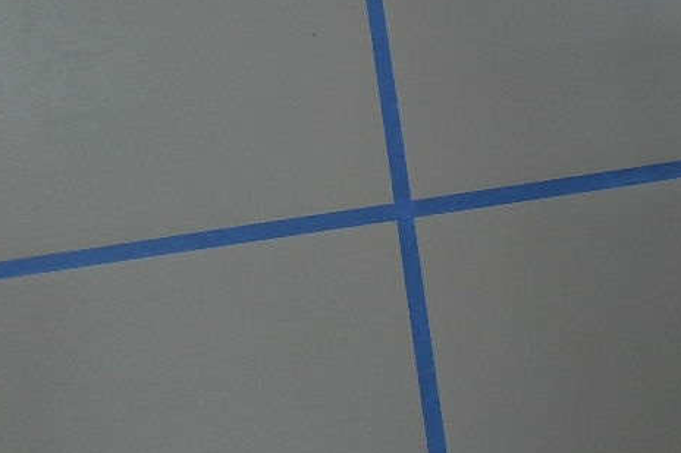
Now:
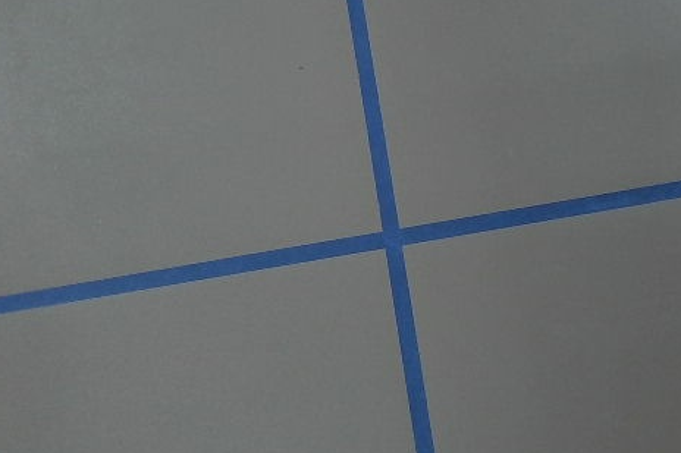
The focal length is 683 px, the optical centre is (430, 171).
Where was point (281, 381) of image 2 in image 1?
[288, 352]
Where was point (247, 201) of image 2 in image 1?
[257, 169]
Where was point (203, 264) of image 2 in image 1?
[211, 232]
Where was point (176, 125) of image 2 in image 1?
[186, 90]
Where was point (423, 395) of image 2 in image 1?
[433, 368]
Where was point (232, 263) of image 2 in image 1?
[241, 231]
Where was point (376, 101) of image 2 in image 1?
[390, 71]
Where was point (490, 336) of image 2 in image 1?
[502, 311]
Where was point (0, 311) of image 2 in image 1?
[4, 276]
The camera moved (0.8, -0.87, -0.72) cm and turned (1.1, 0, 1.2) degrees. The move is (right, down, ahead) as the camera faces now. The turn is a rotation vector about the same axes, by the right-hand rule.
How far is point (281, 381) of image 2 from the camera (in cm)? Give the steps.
In image 1: (288, 352)
Lens distortion: small
Without the rotation = (288, 352) rotated by (-1.1, 0, -1.2) degrees = (291, 369)
Parallax in y = 369 − 381 = -12 px
Pixels from centre = 369 − 171 = 198 px
Depth = (focal length × move down − pixels from centre × move ahead) ÷ parallax = (683 × (-0.87) − 198 × (-0.72)) ÷ (-12) = (-594.21 − (-142.56)) ÷ (-12) = -451.65 ÷ (-12) = 37.6 cm
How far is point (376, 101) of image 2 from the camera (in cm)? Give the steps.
In image 1: (390, 71)
Lens distortion: small
Without the rotation = (390, 71) rotated by (-1.1, 0, -1.2) degrees = (388, 85)
Parallax in y = 85 − 101 = -16 px
Pixels from centre = 85 − 171 = -86 px
Depth = (focal length × move down − pixels from centre × move ahead) ÷ parallax = (683 × (-0.87) − (-86) × (-0.72)) ÷ (-16) = (-594.21 − 61.92) ÷ (-16) = -656.13 ÷ (-16) = 41.0 cm
